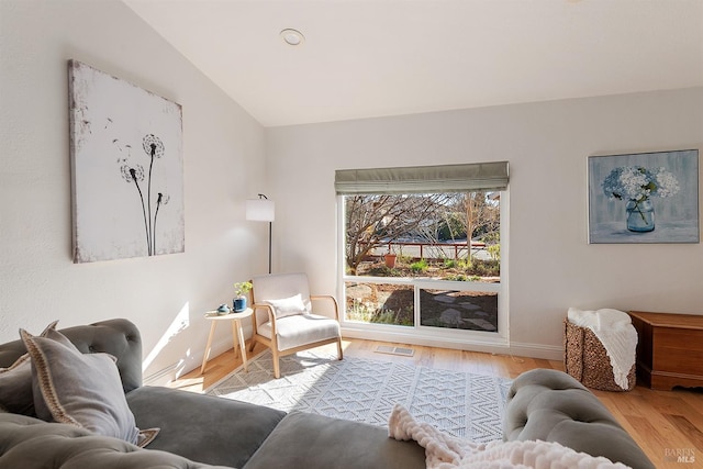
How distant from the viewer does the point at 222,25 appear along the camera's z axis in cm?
248

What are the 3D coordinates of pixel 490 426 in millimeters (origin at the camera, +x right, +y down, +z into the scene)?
(909, 1257, 2104)

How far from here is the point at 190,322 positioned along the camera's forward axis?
293 cm

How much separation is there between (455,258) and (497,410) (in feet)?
5.19

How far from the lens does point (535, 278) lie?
3.15 m

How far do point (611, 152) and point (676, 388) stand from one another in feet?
6.62

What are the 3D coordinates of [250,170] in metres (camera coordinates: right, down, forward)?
(-1.17, -0.74, 3.74)

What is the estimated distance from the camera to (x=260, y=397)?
249 cm

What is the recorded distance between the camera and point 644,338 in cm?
271

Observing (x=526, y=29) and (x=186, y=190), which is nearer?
(x=526, y=29)

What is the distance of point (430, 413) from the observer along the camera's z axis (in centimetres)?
228

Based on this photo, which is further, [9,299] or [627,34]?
[627,34]

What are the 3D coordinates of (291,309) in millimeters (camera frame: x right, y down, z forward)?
(-608, 758, 3266)

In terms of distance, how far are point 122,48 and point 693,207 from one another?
4703 millimetres

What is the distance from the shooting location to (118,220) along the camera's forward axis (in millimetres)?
2238

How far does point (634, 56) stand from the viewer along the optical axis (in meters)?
2.47

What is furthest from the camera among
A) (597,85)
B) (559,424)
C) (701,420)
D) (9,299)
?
(597,85)

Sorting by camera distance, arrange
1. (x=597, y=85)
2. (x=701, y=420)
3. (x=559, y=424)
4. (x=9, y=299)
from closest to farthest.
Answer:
(x=559, y=424) < (x=9, y=299) < (x=701, y=420) < (x=597, y=85)

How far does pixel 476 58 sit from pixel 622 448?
2.72m

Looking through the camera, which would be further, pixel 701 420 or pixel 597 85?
pixel 597 85

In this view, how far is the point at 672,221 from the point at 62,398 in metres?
4.17

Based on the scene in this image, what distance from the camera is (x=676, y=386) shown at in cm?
254

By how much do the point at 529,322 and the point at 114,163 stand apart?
3781mm
